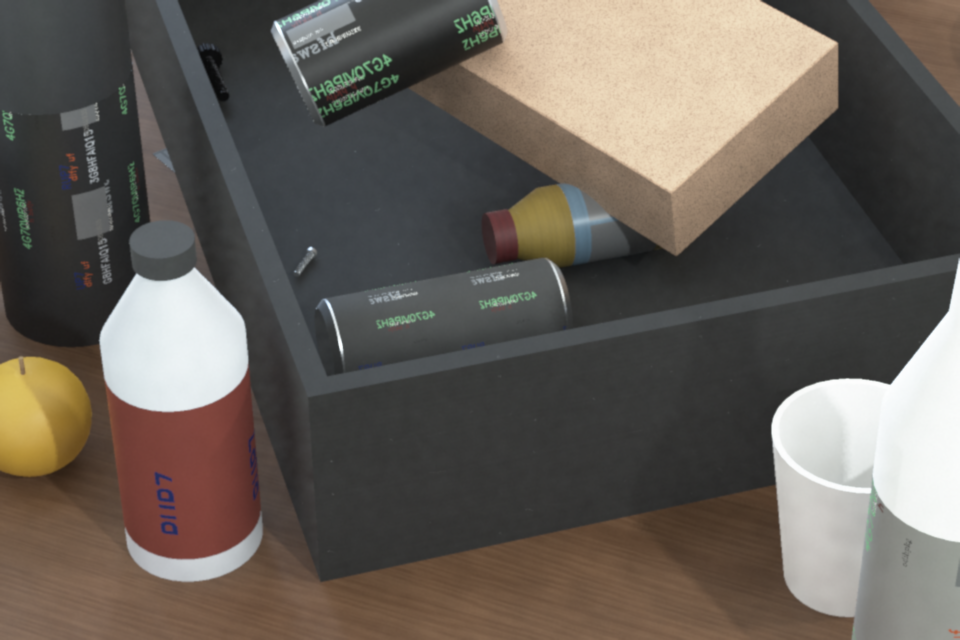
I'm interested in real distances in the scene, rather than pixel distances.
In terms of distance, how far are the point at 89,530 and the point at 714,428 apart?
1.059ft

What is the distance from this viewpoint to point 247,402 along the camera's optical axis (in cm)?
113.7

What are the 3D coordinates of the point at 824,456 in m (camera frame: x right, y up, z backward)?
(0.171, -0.068, -1.166)

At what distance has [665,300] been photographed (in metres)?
1.35

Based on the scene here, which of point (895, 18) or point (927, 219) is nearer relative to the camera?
point (927, 219)

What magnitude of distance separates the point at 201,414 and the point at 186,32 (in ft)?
1.08

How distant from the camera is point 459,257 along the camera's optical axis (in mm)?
1382

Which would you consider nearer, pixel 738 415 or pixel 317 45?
pixel 738 415

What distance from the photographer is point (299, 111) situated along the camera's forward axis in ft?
4.94

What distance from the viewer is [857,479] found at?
1.17 meters

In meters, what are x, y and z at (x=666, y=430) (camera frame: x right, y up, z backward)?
(0.094, -0.055, -1.180)

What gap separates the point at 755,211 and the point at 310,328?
284mm

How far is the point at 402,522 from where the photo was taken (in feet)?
3.82

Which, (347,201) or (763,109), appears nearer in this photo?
(763,109)

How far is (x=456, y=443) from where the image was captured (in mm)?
1143

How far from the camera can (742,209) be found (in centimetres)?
141.8

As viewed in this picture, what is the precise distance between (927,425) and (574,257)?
423mm
